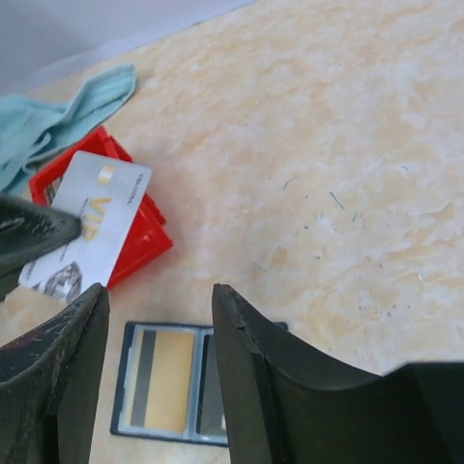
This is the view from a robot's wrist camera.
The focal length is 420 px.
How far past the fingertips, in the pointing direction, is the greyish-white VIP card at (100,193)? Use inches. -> 3.6 in along the approach axis.
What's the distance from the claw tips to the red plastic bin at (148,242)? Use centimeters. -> Distance is 28.4 cm.
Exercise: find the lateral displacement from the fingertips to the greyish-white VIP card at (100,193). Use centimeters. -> Best guess: 3.8 cm left.
